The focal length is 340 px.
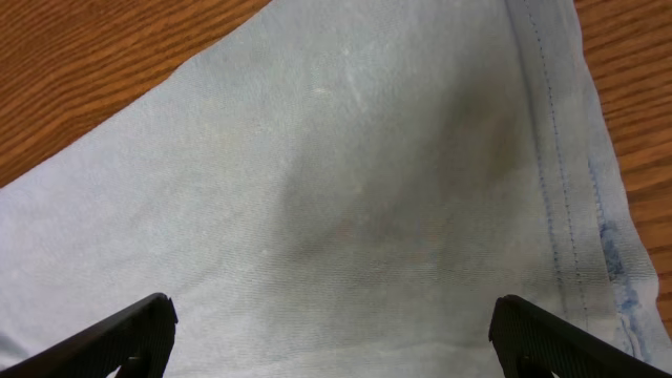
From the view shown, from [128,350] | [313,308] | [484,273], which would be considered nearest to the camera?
[128,350]

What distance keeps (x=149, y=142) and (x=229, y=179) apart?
0.05 metres

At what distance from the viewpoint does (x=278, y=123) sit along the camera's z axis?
0.15 m

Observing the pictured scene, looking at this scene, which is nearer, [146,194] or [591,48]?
[591,48]

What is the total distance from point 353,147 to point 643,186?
0.347ft

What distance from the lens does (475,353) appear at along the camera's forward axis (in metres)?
0.15

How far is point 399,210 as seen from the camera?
144 mm

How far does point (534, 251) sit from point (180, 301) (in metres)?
0.18

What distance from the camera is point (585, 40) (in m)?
0.11

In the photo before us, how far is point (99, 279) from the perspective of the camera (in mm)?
198

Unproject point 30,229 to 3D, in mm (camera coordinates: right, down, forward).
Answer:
(-181, 25, 202)

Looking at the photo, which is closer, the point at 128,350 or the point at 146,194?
the point at 128,350

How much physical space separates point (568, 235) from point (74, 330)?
0.910 feet

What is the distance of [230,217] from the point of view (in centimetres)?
16.6

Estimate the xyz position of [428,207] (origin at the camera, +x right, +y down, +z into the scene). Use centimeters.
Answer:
(4.0, 0.8, 14.1)

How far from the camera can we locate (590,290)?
13.2 centimetres

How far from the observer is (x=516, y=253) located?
0.446ft

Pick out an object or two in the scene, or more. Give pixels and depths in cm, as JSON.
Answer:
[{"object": "stitched hem", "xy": [568, 180], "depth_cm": 12.5}]
